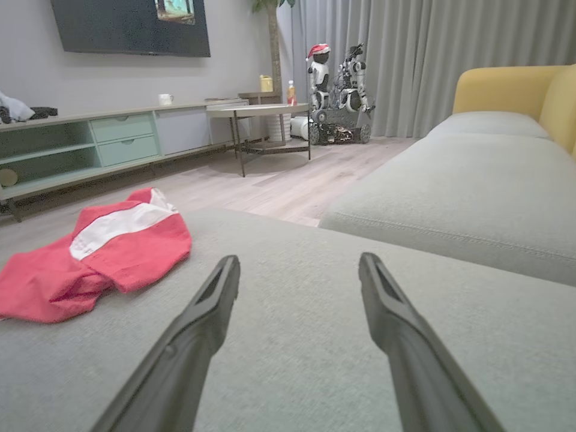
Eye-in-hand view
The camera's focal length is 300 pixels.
how far away is point <12, 132> from the camera in this shot
Answer: 1.69m.
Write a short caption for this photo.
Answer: A gripper hovers over a grey sofa with a crumpled cloth on it, in a living room with robots in the background.
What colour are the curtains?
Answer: The curtains are grey.
Which lies at the greater depth: point <1, 169> or point <74, 261>?
Answer: Point <1, 169>.
What's the depth of the spot near <290, 93> in this frame?
Answer: 2.32m.
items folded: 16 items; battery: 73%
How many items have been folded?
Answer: 16 items
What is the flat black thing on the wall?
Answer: It is a wall-mounted television.
State how much farther from the camera point <428, 61> is than point <129, 337>.
Answer: 2.92m.
